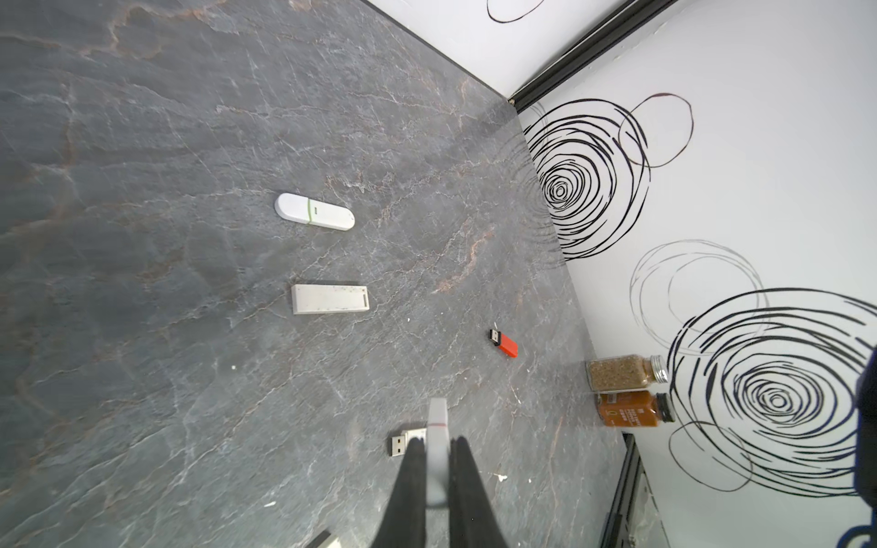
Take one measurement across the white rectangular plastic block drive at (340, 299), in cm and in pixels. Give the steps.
True span ≈ 5.5 cm
Edges: (292, 299), (368, 299)
Apparent span = 368 - 292 = 76 px
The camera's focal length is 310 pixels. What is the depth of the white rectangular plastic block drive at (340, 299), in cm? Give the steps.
Distance from the camera = focal length × true span / apparent span = 310 × 5.5 / 76 = 22.4 cm
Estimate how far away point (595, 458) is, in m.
0.49
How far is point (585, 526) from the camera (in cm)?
40.8
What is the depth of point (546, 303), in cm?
50.7
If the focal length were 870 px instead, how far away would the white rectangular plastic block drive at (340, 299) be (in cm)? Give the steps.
Distance from the camera = focal length × true span / apparent span = 870 × 5.5 / 76 = 63.0 cm
